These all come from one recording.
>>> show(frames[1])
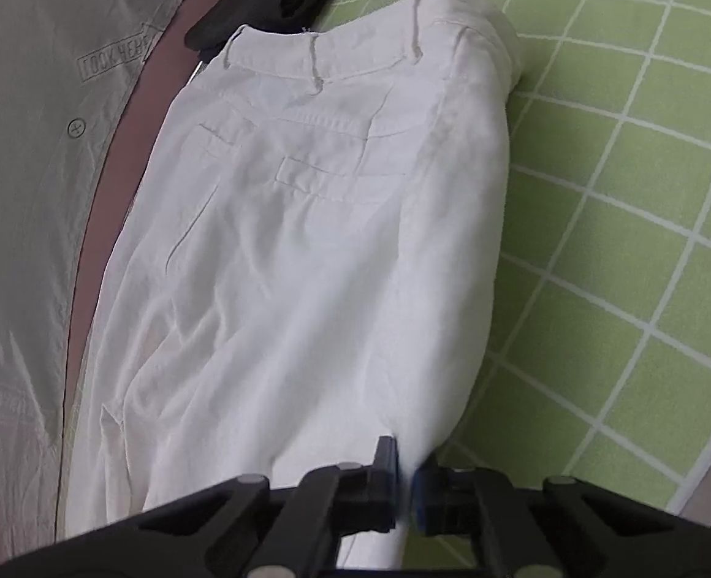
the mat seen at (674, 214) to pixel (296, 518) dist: 143 mm
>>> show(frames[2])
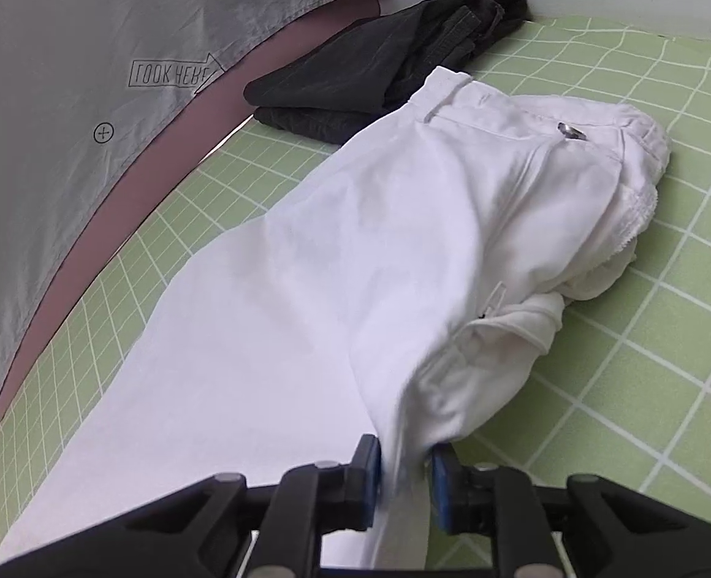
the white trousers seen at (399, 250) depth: 179 mm
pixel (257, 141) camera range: 524 mm
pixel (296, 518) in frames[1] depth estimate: 70 mm
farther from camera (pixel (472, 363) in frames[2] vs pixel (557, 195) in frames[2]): Pixel (557, 195) in frames[2]
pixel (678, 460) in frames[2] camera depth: 140 mm
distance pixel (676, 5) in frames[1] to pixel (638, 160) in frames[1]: 86 mm
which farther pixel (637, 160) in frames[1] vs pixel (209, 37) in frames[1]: Pixel (209, 37) in frames[1]
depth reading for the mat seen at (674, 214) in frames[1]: 124 mm
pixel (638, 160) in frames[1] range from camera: 138 mm
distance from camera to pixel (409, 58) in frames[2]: 371 mm
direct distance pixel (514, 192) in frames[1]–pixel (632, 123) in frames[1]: 56 mm
